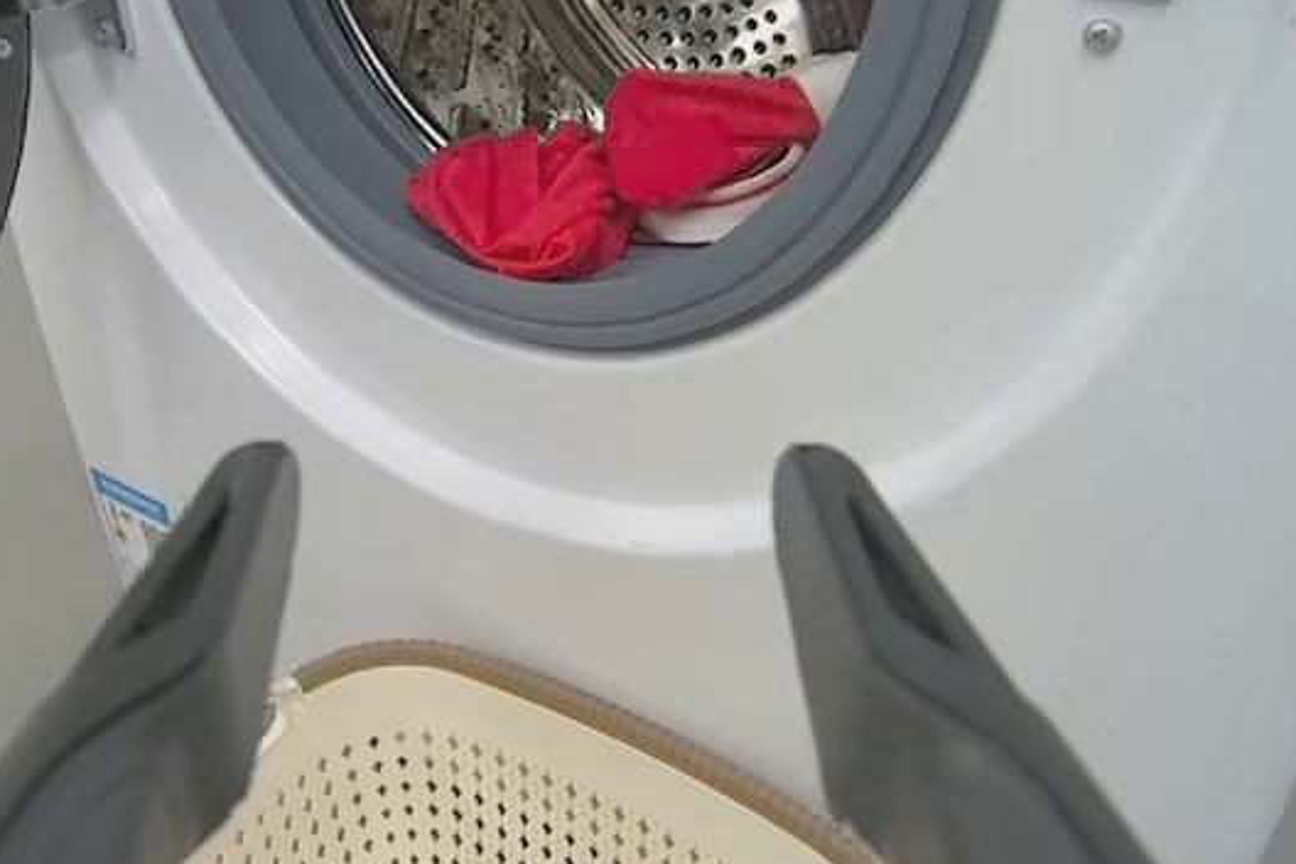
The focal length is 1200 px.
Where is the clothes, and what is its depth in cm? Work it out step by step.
Position in the image: (622, 160)
Edges: (447, 237), (806, 96)
Apparent span = sqrt((806 - 447)^2 + (237 - 96)^2) = 386 px
True span: about 14.7 cm
Depth = focal length * true span / apparent span = 1200 * 14.7 / 386 = 45.7 cm
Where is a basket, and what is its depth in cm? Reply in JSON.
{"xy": [585, 720], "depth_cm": 49.8}
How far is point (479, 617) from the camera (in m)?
0.528
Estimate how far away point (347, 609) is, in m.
0.590
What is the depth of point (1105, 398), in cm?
32.7
